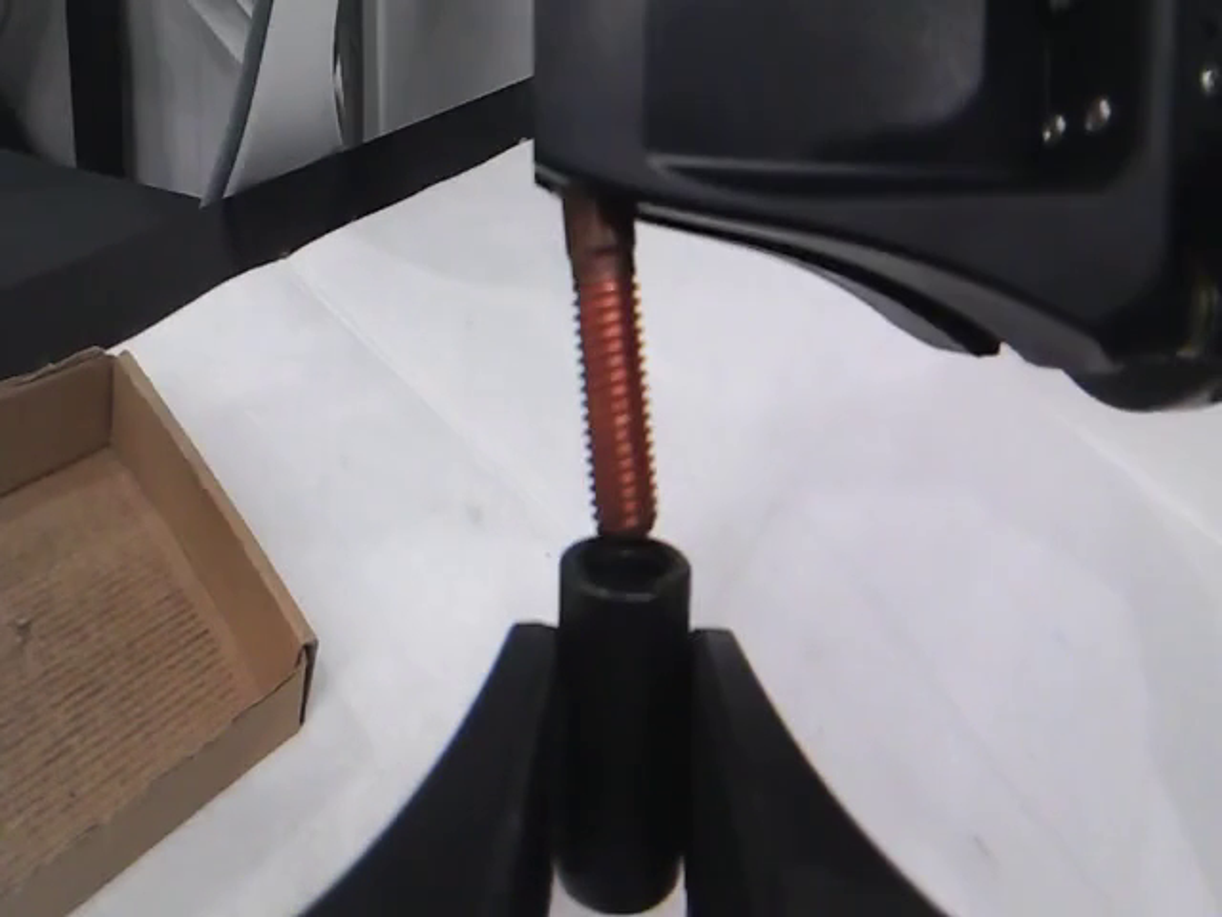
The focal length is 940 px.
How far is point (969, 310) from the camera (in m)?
0.106
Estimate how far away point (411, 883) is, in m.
0.072
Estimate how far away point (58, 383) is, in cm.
31.5
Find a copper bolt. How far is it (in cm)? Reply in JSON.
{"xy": [611, 383], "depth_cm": 10.6}
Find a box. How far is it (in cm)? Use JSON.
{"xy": [115, 631], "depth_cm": 30.1}
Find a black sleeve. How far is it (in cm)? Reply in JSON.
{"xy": [619, 726], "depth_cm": 10.2}
